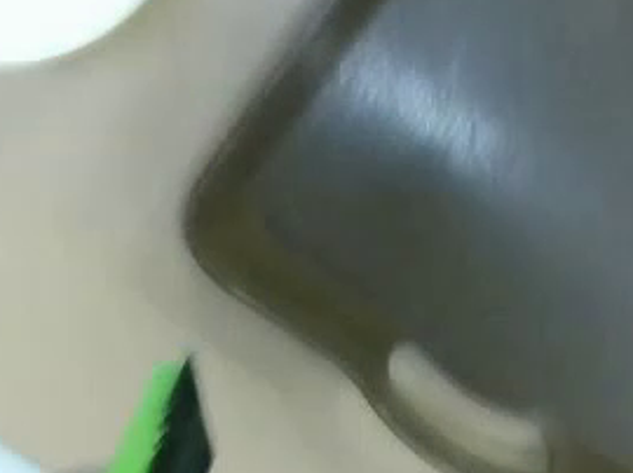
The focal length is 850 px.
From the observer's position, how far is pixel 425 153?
31.8 centimetres

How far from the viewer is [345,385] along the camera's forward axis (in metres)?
0.343

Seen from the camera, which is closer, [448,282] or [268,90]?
[268,90]

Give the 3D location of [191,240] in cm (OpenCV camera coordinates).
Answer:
(-4.4, 0.2, 29.6)

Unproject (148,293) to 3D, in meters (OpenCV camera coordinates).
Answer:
(-0.066, 0.023, 0.331)

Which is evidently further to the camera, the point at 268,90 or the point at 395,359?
the point at 395,359

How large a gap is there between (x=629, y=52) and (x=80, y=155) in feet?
0.710

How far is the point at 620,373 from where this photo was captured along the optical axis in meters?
0.345

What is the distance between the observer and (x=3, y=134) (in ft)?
1.030

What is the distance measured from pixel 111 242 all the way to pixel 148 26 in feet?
0.275

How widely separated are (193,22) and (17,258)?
117 mm

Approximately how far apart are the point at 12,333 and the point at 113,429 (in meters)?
0.057

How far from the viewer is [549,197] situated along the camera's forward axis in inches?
12.73

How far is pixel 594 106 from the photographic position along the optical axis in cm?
31.5

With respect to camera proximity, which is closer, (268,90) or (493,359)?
(268,90)

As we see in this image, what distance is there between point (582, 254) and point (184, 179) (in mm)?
160

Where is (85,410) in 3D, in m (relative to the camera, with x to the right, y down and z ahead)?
(-0.097, 0.074, 0.342)

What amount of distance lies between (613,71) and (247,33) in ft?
0.465

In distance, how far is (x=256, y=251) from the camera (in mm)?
321

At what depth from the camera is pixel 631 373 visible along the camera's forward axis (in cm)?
34.5

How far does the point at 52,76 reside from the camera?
30.9cm
